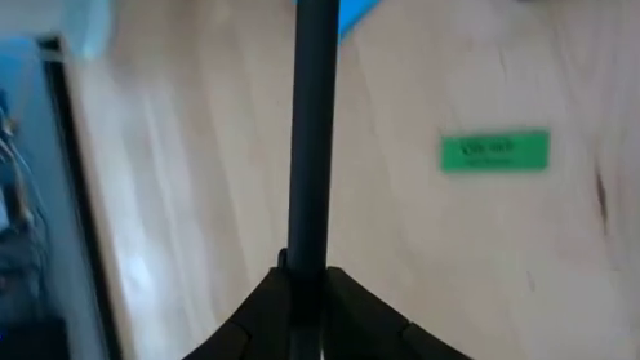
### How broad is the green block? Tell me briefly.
It's about 2.0 centimeters across.

